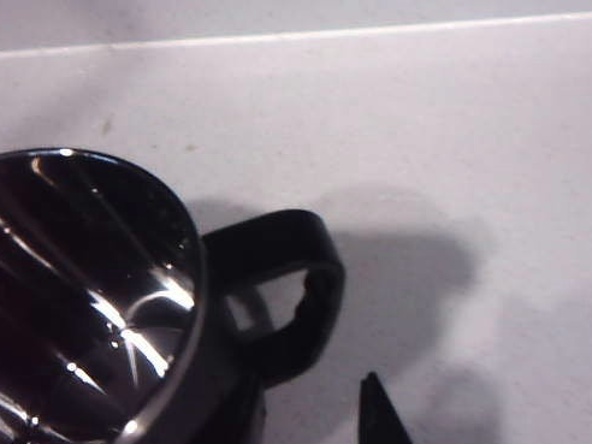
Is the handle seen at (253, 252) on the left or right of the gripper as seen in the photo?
left
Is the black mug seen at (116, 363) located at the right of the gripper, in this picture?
no
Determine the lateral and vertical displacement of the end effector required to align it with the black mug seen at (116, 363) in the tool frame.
7.7 centimeters left, 6.8 centimeters down
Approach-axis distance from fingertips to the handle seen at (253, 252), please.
approximately 4.1 centimeters
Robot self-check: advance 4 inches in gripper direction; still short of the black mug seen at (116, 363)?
no
